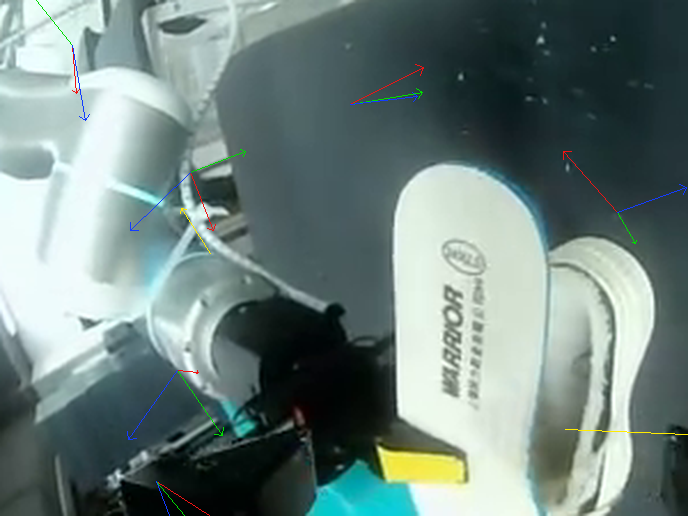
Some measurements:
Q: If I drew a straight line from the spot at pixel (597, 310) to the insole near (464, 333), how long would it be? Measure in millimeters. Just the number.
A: 104
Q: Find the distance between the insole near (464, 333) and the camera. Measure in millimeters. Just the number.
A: 166
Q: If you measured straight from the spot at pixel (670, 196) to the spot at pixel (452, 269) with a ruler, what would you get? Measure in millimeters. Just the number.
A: 143
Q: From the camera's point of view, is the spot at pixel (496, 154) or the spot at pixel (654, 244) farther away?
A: spot at pixel (496, 154)
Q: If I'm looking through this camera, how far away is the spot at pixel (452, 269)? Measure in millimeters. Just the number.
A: 159
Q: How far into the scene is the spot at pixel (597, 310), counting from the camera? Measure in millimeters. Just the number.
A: 223
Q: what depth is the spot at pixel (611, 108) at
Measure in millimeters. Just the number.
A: 218
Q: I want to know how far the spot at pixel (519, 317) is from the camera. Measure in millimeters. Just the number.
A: 142
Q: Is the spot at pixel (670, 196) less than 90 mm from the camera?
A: No
